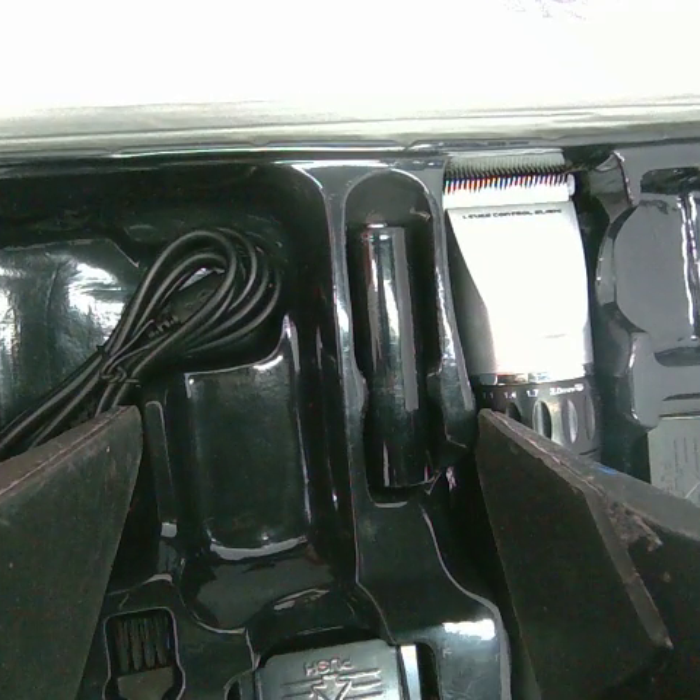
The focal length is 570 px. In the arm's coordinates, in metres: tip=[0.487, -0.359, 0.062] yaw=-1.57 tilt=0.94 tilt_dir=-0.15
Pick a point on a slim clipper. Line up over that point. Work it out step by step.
Slim clipper: pixel (518, 251)
Where the gripper would land: (308, 424)
Error right in the image ≈ 0.050 m
Error up in the image ≈ 0.044 m
Image right, in the arm's axes = (cos(yaw), sin(yaw)) = (cos(-1.57), sin(-1.57)) = (0.001, -1.000)
Image up, in the arm's axes = (-sin(yaw), cos(yaw)) = (1.000, 0.001)
Move = error right * image right + error up * image up = 0.050 * (0.001, -1.000) + 0.044 * (1.000, 0.001) = (0.044, -0.050) m
New position = tip + move = (0.487, -0.359) + (0.044, -0.050) = (0.531, -0.409) m
Distance to move = sqrt(0.044^2 + (-0.050)^2) = 0.067 m
Lined up to begin with (within 0.02 m)? 0.067 >= 0.02, so no
